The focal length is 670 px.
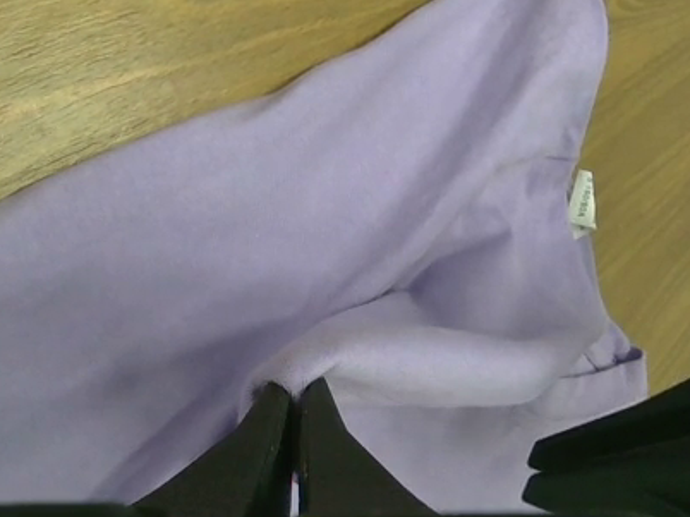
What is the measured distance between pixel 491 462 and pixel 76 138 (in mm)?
213

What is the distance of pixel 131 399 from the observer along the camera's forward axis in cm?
18.4

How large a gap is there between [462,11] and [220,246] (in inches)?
5.60

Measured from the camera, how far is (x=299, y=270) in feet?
0.722

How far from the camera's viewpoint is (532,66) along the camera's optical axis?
26.4cm

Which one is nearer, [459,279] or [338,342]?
[338,342]

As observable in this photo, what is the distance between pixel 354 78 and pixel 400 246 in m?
0.060

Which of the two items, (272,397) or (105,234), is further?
(105,234)

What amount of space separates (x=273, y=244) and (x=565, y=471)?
0.124 m

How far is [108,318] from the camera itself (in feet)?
0.584

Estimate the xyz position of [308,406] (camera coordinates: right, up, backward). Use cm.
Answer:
(-0.7, -2.7, -11.9)

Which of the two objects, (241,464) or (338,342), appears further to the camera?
(338,342)

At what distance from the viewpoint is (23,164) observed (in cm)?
16.9

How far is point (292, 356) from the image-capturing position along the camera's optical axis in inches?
6.04

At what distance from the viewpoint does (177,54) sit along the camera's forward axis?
196 millimetres

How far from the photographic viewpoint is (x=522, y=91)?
26.2 cm

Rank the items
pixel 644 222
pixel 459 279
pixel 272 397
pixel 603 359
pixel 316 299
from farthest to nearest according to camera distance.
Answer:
pixel 644 222
pixel 603 359
pixel 459 279
pixel 316 299
pixel 272 397

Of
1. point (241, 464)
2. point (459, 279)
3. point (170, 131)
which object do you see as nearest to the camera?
point (241, 464)

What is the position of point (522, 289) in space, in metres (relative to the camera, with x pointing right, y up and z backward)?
(0.074, -0.013, -0.281)

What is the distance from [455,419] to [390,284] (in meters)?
0.068

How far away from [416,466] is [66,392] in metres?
0.140

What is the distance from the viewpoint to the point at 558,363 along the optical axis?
0.758 feet

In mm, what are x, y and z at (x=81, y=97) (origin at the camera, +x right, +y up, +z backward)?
(-70, 43, -179)
